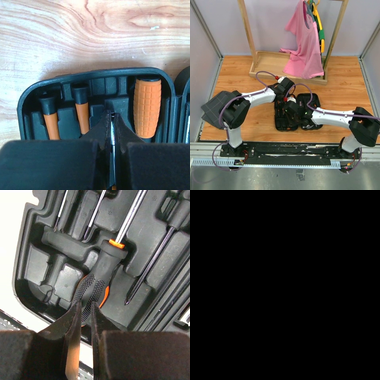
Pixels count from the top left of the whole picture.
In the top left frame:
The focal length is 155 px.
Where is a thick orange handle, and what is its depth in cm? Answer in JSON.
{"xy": [147, 107], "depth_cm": 14.3}
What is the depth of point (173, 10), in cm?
15.0
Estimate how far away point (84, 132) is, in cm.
13.9
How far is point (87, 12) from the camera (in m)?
0.137
